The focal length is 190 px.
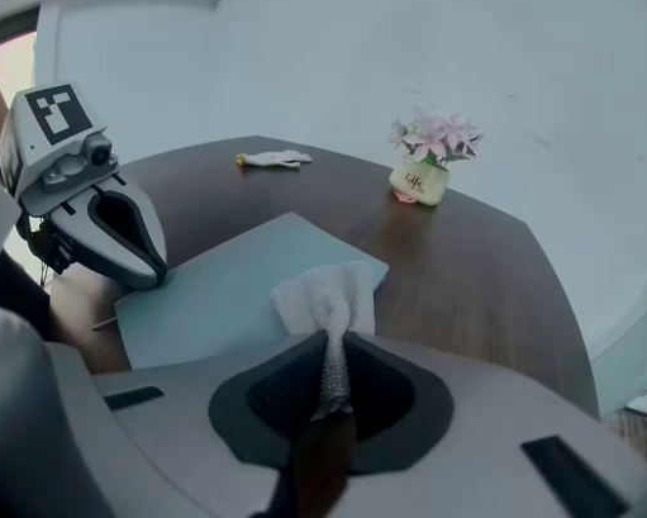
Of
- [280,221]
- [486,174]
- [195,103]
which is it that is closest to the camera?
[280,221]

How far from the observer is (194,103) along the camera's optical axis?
0.856 meters

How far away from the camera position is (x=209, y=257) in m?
0.183

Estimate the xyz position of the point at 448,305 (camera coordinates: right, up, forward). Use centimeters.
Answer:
(13.1, -5.2, 18.0)

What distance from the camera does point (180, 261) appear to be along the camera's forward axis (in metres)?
0.191

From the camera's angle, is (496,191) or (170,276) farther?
(496,191)

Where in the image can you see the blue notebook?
[229, 284]

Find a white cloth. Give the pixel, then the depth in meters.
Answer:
(327, 294), 0.135 meters

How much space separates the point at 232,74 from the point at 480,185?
52.64 inches

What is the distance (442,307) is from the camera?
178 mm

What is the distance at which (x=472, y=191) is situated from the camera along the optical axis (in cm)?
46.4

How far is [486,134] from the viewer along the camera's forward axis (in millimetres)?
363

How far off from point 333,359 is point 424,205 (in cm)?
37.6

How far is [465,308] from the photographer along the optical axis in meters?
0.178

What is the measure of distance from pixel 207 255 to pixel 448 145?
372 mm

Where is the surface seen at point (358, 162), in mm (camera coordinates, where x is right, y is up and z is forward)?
(115, 313, 573)

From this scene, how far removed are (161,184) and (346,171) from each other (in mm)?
456

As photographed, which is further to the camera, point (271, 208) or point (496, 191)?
point (496, 191)

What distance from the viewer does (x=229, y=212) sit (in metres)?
0.275
